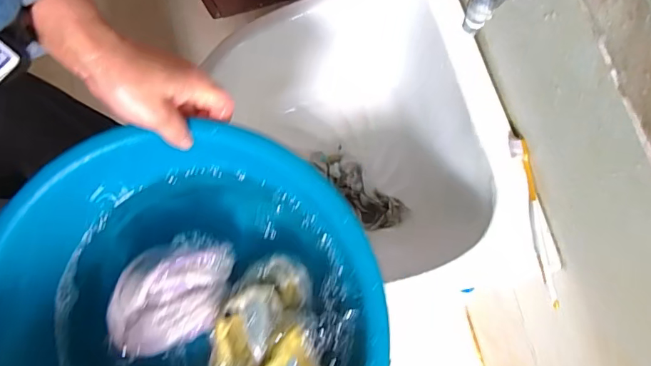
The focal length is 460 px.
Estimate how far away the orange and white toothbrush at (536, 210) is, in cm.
47.7
